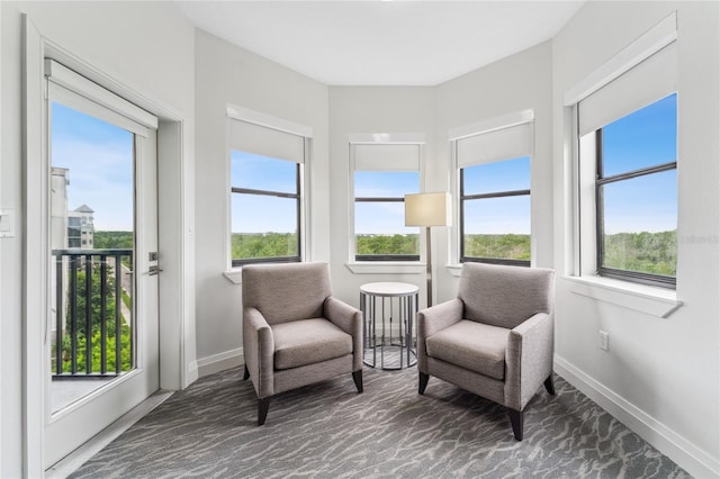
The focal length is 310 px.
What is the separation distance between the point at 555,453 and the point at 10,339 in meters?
2.53

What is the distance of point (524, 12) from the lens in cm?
228

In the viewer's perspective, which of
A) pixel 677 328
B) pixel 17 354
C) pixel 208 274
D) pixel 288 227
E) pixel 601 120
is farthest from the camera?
pixel 288 227

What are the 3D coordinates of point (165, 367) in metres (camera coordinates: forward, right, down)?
(2.25, -1.42, 0.93)

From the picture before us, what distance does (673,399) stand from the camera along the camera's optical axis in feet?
5.19

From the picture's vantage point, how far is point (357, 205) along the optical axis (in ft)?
11.5

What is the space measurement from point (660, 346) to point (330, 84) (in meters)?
3.41

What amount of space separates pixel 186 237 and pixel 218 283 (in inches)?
19.7

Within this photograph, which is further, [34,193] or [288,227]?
[288,227]

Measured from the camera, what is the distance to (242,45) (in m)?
2.69

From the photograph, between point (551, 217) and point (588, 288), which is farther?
point (551, 217)

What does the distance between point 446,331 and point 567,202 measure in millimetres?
1420

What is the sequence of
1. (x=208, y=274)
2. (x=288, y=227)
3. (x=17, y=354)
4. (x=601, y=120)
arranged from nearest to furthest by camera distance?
(x=17, y=354) → (x=601, y=120) → (x=208, y=274) → (x=288, y=227)

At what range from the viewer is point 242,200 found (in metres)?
2.92

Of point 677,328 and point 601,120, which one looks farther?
point 601,120

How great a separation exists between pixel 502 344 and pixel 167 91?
277 centimetres

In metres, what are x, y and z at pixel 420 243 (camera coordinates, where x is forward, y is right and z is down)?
(3.45, 0.67, 0.04)

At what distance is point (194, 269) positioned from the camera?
2.45m

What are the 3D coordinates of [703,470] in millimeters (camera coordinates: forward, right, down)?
(1420, 1582, 1064)

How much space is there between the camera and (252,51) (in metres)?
2.77

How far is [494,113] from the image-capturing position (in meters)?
2.95

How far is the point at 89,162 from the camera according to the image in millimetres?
1774

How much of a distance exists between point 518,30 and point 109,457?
3.91 m
